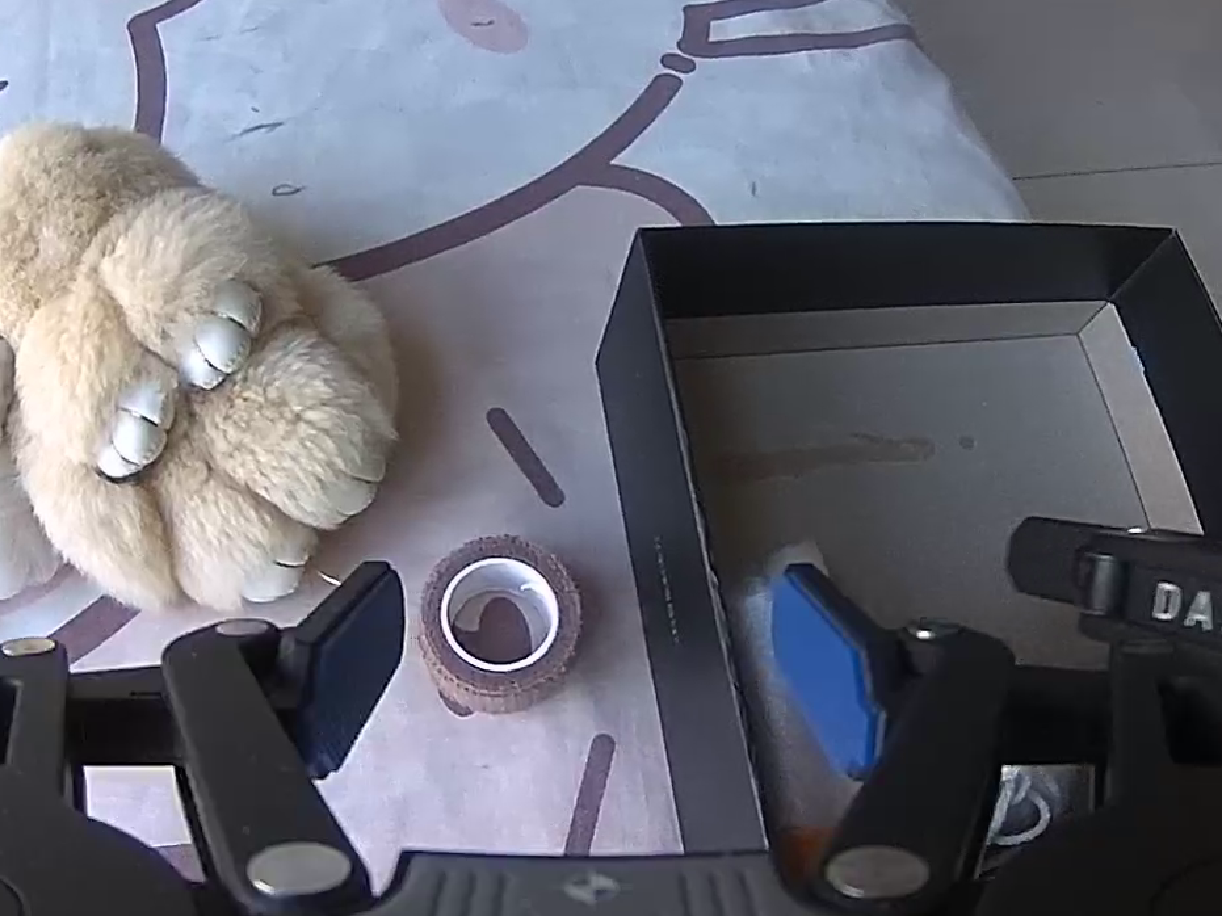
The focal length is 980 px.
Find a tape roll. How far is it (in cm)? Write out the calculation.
Location: (499, 622)
Edge pixels: (499, 536), (499, 713)
Size in the image = 713 - 536 = 177 px
True size ≈ 4.6 cm
Depth = focal length * true size / size in the image = 980 * 4.6 / 177 = 25.5 cm
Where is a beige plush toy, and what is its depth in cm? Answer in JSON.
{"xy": [200, 420], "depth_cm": 23.3}
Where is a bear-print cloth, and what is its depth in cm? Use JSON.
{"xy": [462, 53], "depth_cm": 37.8}
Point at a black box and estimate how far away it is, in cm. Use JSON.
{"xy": [790, 326], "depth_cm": 30.6}
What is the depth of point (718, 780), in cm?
21.7
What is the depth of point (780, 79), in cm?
39.5
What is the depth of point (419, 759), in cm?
24.3
